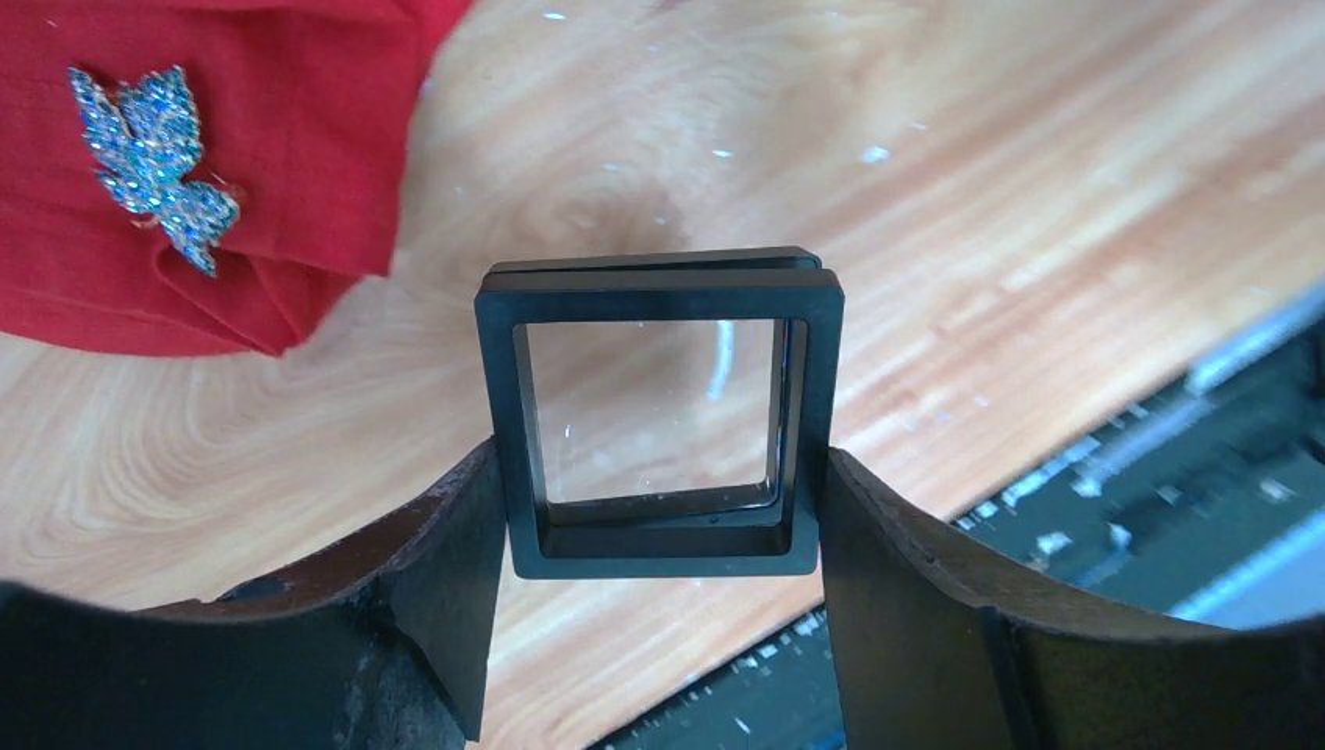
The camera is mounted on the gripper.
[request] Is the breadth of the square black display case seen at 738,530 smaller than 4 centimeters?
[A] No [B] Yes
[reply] [A] No
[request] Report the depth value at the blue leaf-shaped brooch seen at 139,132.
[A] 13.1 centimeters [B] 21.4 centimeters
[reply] [A] 13.1 centimeters
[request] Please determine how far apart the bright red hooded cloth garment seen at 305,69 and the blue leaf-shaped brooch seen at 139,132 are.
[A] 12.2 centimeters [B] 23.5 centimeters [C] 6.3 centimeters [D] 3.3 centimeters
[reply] [D] 3.3 centimeters
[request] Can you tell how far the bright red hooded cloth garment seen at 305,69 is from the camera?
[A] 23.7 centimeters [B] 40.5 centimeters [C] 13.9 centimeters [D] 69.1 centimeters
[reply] [C] 13.9 centimeters
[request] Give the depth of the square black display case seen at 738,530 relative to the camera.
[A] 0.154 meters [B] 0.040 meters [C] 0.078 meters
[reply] [A] 0.154 meters
